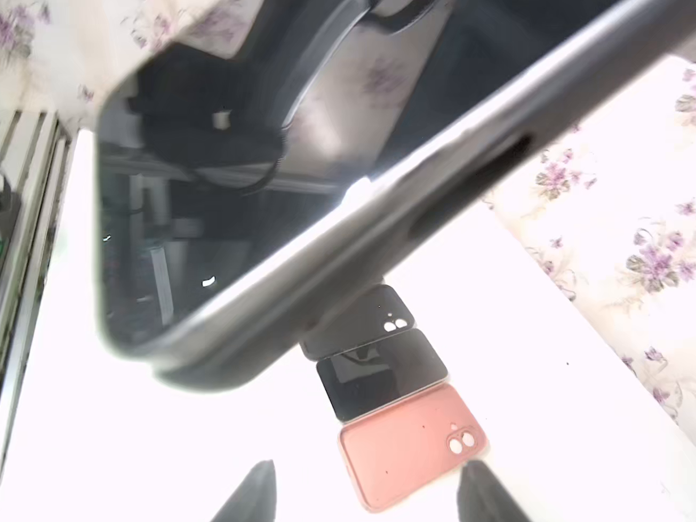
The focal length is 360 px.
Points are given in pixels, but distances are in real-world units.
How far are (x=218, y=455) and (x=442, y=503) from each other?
0.207 metres

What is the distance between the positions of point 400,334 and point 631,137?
18.25 inches

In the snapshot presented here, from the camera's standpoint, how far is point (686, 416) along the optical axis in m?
0.467

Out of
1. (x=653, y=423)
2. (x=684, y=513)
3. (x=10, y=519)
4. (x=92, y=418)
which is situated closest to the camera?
(x=10, y=519)

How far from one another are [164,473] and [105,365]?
11.8cm

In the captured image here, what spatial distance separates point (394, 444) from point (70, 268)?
39.6 centimetres

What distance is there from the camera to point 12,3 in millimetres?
523

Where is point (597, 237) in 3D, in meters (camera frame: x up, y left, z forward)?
(0.036, -0.411, 0.572)

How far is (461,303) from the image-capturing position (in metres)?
0.517

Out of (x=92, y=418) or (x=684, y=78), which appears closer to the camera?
(x=92, y=418)

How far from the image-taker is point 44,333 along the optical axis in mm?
359

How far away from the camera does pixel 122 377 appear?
1.131 ft

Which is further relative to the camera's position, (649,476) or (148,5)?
(148,5)

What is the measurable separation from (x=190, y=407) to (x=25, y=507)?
0.391 feet

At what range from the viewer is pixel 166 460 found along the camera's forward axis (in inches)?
11.99

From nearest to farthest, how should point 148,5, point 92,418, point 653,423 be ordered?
point 92,418
point 653,423
point 148,5

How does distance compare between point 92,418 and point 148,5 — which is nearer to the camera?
point 92,418

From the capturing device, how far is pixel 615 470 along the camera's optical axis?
15.14 inches

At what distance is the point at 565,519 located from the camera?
1.099 ft

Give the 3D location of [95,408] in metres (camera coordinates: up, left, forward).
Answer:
(-0.121, 0.220, 0.322)

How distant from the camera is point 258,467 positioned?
3.44 inches

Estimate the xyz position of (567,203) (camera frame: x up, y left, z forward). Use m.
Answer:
(0.093, -0.388, 0.617)

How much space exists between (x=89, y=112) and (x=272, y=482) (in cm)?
73.8
